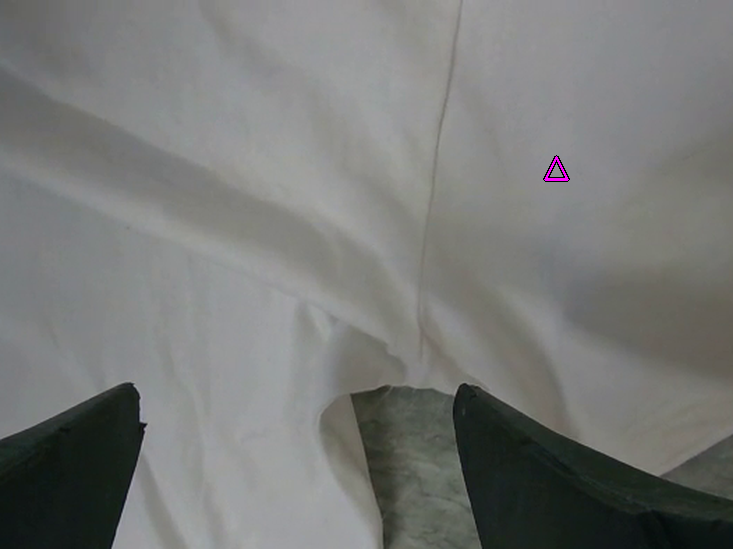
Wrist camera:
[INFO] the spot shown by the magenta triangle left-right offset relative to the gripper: right: 7.9 centimetres
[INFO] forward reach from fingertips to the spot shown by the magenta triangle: 6.6 centimetres
